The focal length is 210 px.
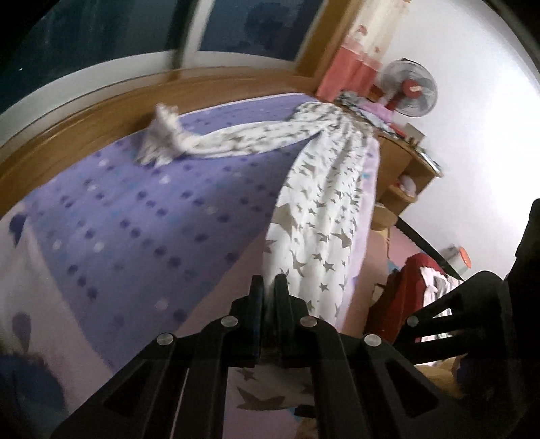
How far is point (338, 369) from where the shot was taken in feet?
0.16

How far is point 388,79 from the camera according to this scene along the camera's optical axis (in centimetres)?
94.0

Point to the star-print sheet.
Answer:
[314,216]

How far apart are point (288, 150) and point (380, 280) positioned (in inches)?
56.11

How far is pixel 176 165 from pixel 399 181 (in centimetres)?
177.5

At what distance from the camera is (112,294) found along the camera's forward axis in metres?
0.14

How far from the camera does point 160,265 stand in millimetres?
171

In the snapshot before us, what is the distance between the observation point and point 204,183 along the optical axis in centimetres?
24.8

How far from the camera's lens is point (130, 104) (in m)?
0.21

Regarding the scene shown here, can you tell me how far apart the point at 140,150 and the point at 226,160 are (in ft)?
0.43

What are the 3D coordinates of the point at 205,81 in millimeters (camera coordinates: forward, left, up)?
(312, 123, 282)

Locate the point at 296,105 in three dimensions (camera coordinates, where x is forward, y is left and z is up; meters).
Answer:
(0.578, -0.087, 0.393)

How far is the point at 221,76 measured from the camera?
35.4 centimetres

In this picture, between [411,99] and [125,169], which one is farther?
[411,99]

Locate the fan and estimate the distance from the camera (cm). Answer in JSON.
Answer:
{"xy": [410, 88], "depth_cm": 88.3}

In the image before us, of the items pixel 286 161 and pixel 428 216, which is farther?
pixel 428 216

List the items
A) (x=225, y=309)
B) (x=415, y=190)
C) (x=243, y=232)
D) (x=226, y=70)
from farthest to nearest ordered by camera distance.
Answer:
(x=415, y=190), (x=226, y=70), (x=243, y=232), (x=225, y=309)

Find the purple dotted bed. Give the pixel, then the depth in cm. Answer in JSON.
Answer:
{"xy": [135, 216], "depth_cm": 18.5}

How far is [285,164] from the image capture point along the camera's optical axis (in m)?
0.34

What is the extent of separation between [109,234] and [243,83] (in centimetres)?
43.7
